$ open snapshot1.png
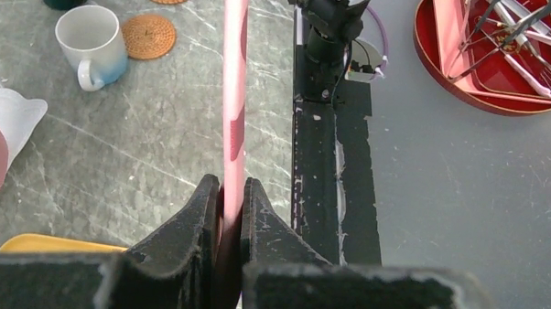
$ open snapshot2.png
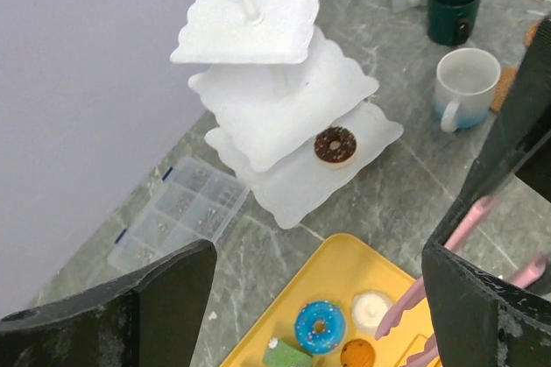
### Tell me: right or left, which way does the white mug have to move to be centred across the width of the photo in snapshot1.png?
right

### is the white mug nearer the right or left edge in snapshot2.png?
right

